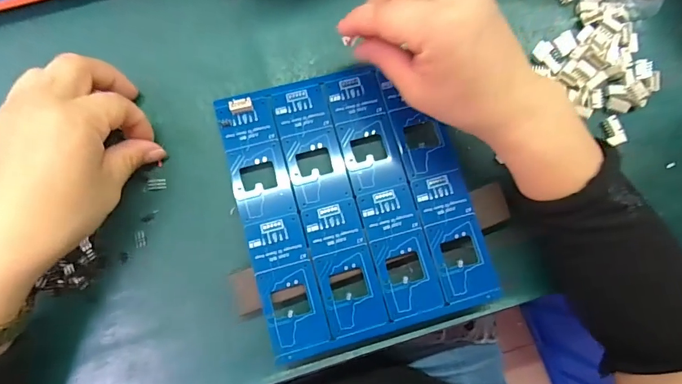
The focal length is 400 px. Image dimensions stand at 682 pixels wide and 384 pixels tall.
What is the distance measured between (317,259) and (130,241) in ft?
0.43

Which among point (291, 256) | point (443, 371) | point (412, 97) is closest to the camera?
point (412, 97)

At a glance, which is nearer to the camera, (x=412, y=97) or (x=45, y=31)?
(x=412, y=97)

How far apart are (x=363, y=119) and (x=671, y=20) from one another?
275 mm

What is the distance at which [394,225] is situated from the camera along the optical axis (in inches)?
11.10

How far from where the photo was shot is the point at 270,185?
11.33 inches

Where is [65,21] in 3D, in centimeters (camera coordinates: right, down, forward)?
(-19.3, -11.9, 29.6)

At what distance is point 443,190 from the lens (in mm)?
289

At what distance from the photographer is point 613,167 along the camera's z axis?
0.808 ft

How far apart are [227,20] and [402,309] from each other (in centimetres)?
24.7

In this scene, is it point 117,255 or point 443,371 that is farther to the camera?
point 443,371

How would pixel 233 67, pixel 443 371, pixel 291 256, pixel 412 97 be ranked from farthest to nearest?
pixel 443 371, pixel 233 67, pixel 291 256, pixel 412 97

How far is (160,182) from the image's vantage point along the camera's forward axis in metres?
0.29

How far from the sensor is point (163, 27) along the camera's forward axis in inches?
12.08

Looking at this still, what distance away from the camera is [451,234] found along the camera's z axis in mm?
282

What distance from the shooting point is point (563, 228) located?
0.26m

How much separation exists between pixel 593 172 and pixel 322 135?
0.18 m

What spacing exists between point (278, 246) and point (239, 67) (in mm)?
138

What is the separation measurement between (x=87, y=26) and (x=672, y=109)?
456 mm

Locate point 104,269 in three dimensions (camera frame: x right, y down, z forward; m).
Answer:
(-0.164, 0.055, 0.284)

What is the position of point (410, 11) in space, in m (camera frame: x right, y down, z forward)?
(0.037, -0.096, 0.220)

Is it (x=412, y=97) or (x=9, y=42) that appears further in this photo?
(x=9, y=42)

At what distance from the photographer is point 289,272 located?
0.27 meters
